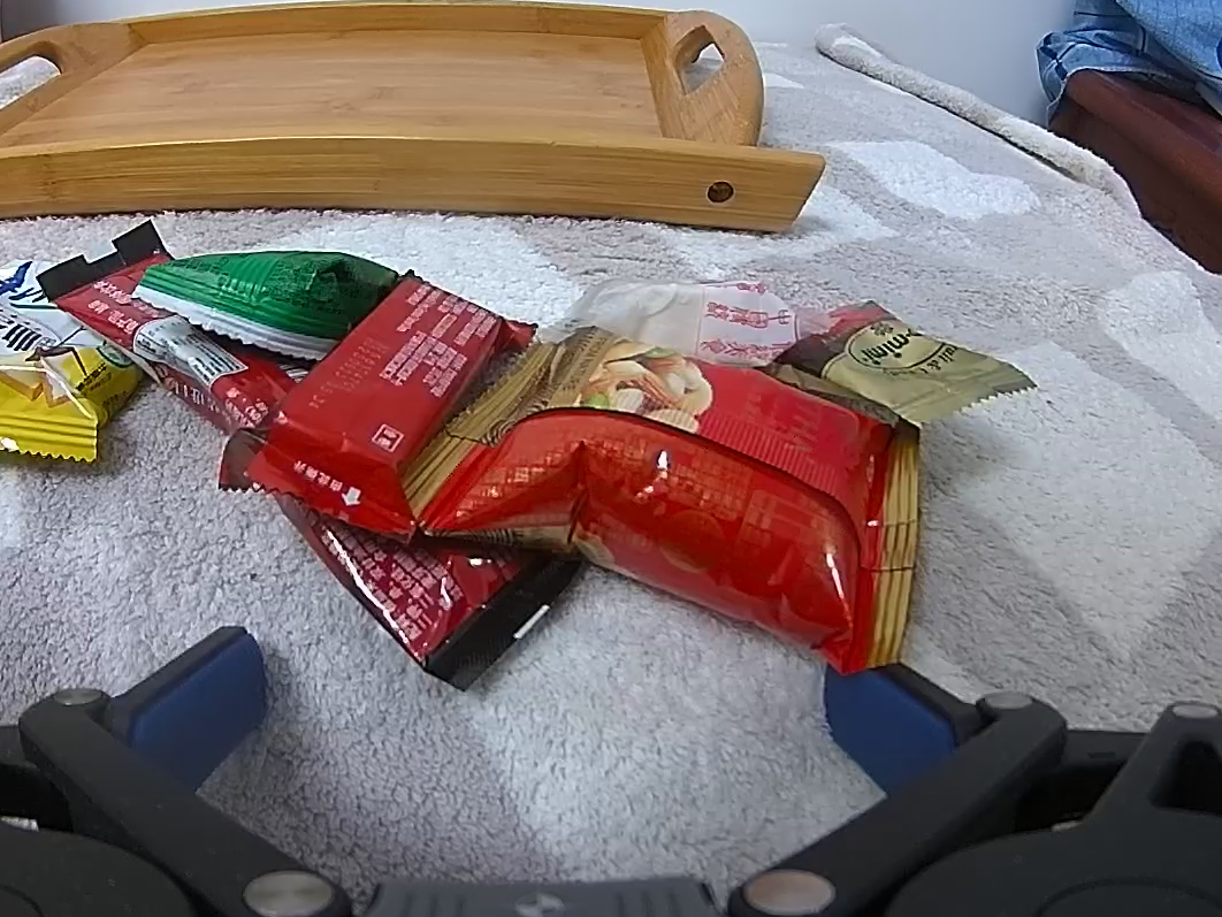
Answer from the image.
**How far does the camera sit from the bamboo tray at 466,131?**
Around 24.8 centimeters.

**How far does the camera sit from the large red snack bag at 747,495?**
Around 14.1 centimeters.

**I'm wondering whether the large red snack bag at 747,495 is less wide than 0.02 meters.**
No.

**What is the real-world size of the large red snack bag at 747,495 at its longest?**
Around 9.0 centimeters.

